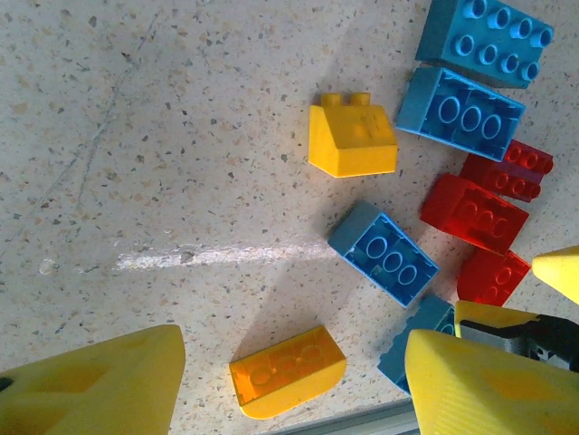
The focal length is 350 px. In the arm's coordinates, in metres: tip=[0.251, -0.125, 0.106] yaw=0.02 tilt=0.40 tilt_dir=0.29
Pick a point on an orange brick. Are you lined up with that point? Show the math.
Orange brick: pixel (288, 372)
Where the gripper would land: (222, 221)
Error right in the image ~ 0.026 m
Error up in the image ~ -0.089 m
Image right, in the arm's axes = (cos(yaw), sin(yaw)) = (cos(0.02), sin(0.02)) = (1.000, 0.020)
Image up, in the arm's axes = (-sin(yaw), cos(yaw)) = (-0.020, 1.000)
Move = error right * image right + error up * image up = 0.026 * (1.000, 0.020) + (-0.089) * (-0.020, 1.000) = (0.028, -0.088) m
Target = tip + move = (0.251, -0.125) + (0.028, -0.088) = (0.279, -0.213) m
Distance to move = sqrt(0.028**2 + (-0.088)**2) = 0.092 m
Lined up (within 0.02 m)? 0.092 >= 0.02, so no
